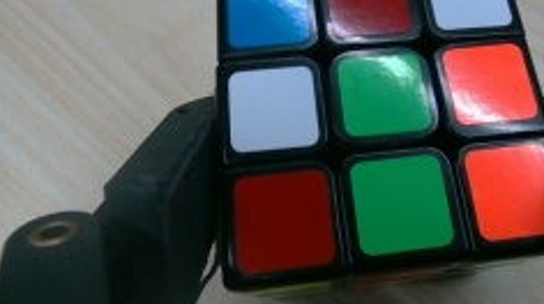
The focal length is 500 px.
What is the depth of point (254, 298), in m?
0.126
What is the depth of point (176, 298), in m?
0.066
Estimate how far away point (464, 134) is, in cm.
7.7
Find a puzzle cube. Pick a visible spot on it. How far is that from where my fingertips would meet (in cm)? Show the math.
Where the fingertips would meet: at (375, 125), depth ~ 11.2 cm
Puzzle cube: at (383, 120), depth ~ 7.7 cm
Ahead = object depth - fingertip depth = 7.7 - 11.2 = -3.5 cm
Right of the fingertips ~ -0.1 cm
Down from the fingertips ~ -0.3 cm
Total distance = sqrt(ahead**2 + right**2 + down**2) = sqrt((-3.5)**2 + (-0.1)**2 + (-0.3)**2) = 3.5 cm
